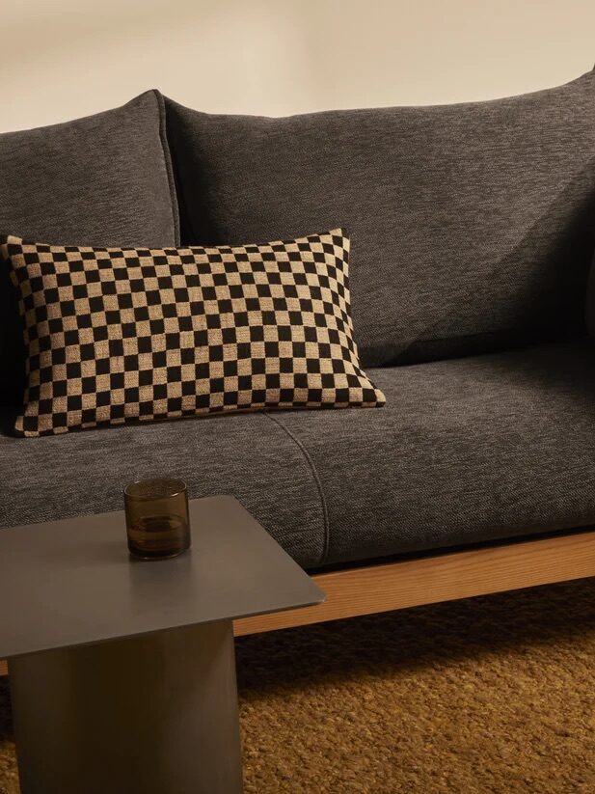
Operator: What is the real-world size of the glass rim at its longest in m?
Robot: 0.07 metres.
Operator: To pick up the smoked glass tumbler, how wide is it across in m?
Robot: 0.07 metres.
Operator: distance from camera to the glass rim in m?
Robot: 1.92 metres.
